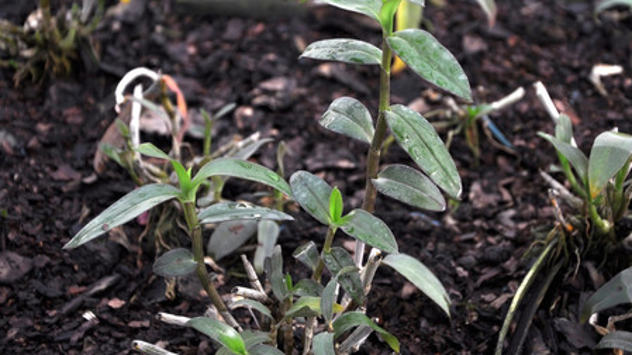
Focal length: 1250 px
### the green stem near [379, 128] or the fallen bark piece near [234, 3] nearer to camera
green stem

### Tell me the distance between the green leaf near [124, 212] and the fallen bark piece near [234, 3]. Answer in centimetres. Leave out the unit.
36.8

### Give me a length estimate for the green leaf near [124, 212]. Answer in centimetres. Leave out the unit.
7.1

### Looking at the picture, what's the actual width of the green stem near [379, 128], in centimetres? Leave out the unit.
0.6

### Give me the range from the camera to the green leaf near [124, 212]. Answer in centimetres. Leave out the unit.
70.2

